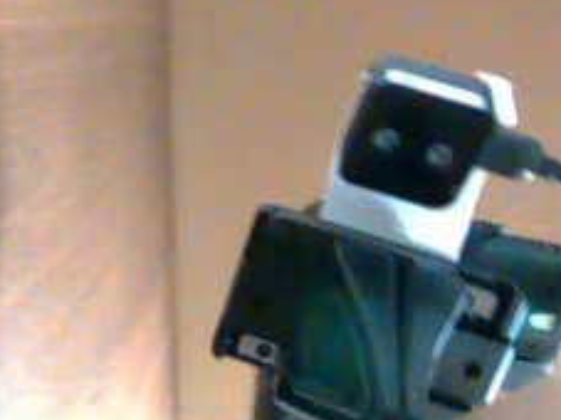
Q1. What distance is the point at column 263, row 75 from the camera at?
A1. 91.6 centimeters

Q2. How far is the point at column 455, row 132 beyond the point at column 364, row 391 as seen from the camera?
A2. 4.3 centimeters

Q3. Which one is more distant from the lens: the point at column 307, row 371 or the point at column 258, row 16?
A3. the point at column 258, row 16

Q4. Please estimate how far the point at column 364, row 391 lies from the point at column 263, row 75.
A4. 70.1 centimeters

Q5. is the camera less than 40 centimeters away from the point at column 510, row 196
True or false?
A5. false

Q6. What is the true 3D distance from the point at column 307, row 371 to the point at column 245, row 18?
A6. 67.3 centimeters

